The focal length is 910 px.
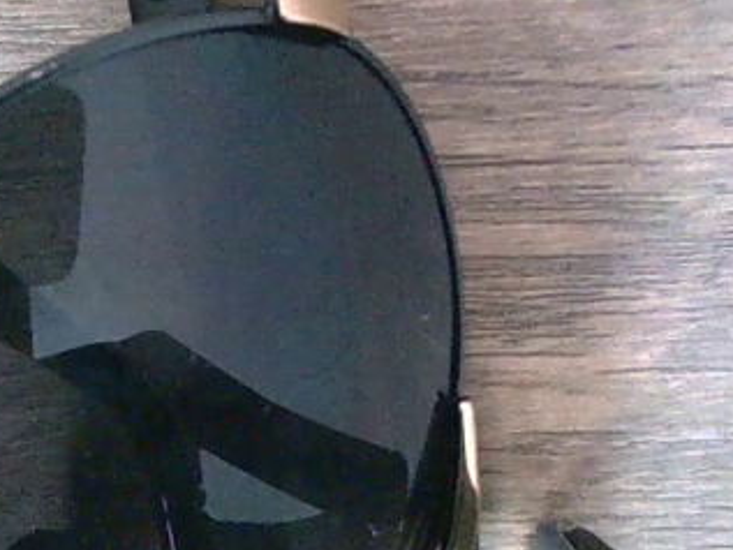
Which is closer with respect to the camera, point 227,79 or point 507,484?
point 227,79

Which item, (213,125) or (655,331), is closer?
(213,125)

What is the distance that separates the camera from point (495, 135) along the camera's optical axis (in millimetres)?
83

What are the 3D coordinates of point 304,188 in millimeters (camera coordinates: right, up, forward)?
(-5, 7, 70)

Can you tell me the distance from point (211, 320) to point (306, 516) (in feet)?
0.063

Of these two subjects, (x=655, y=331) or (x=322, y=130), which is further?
(x=655, y=331)

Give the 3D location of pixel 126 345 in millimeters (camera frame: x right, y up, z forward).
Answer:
(-18, -5, 66)

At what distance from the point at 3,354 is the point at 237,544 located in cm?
2.5

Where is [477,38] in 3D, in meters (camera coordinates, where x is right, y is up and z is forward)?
(0.010, 0.021, 0.080)

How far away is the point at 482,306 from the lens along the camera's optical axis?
89 millimetres

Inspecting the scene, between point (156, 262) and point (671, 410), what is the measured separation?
2.19 inches

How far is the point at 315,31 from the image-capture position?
0.069m

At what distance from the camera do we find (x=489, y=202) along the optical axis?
8.5 cm

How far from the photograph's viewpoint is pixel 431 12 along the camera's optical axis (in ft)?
0.258

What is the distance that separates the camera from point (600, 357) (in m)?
0.091

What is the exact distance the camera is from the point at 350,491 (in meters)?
0.077

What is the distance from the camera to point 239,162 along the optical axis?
0.067 meters

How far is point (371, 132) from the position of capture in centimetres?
7.3

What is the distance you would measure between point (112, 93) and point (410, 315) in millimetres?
32
